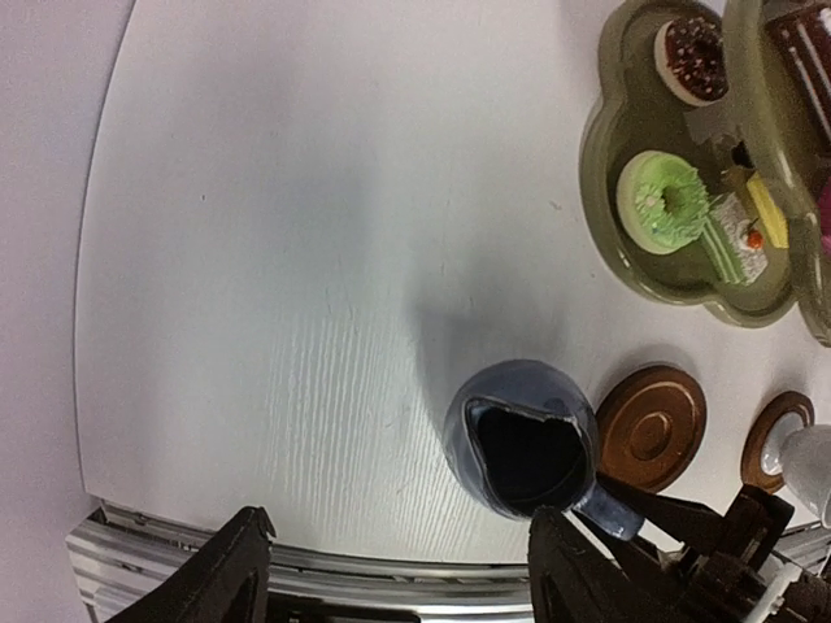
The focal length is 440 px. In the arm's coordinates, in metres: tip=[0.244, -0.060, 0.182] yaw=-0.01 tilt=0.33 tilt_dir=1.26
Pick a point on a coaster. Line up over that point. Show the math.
Coaster: pixel (649, 426)
Going straight down, the gripper lands at: (372, 352)
Gap right in the picture ≈ 0.206 m
Gap up in the picture ≈ -0.063 m
Picture right, in the arm's axes = (cos(yaw), sin(yaw)) = (cos(-0.01), sin(-0.01)) = (1.000, -0.010)
Picture up, in the arm's axes = (-sin(yaw), cos(yaw)) = (0.010, 1.000)
Move = gap right · picture right + gap up · picture up = 0.206 · (1.000, -0.010) + (-0.063) · (0.010, 1.000) = (0.205, -0.065) m
Goal = tip + move = (0.244, -0.060) + (0.205, -0.065) = (0.449, -0.125) m
Length of the move = √(0.205² + (-0.065)²) = 0.215 m
Lined up already (within 0.02 m)? 0.215 ≥ 0.02, so no
